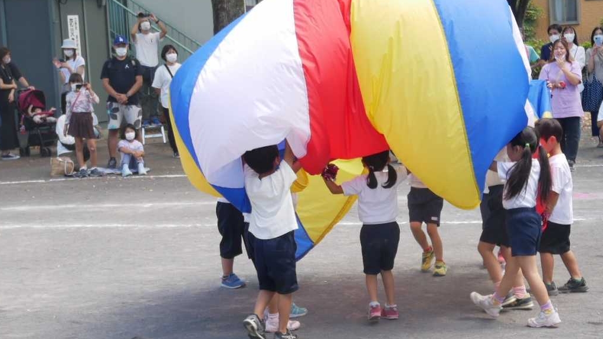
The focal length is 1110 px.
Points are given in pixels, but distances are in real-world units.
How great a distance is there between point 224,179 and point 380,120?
44.4 inches

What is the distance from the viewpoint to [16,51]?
22.5 m

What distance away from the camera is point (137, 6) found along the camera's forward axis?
25052 millimetres

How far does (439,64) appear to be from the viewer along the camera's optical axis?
23.7ft

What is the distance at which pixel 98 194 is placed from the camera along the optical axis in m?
15.3

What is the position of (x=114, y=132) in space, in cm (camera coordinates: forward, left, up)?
(1774, 294, 59)

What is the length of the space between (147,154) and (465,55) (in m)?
13.5

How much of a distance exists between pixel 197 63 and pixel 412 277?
2708 mm

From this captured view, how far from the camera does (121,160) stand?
17646 mm

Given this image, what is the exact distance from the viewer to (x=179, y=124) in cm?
772

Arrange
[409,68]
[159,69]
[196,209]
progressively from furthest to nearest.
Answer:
[159,69] > [196,209] > [409,68]

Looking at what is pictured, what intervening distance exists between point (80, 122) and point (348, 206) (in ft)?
30.5

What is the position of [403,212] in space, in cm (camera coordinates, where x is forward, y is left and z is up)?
(1262, -116, -49)

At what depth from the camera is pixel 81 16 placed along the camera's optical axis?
75.0 ft

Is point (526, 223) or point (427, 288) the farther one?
point (427, 288)

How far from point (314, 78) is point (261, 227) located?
3.39ft

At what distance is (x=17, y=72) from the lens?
20.8m

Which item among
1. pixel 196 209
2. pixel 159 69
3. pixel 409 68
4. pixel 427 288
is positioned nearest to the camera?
pixel 409 68

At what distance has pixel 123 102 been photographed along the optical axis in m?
17.5

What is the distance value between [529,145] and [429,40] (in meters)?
0.99

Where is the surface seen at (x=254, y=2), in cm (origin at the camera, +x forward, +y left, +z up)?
(2583, 109, 386)

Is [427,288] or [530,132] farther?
[427,288]

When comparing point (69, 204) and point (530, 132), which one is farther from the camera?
point (69, 204)
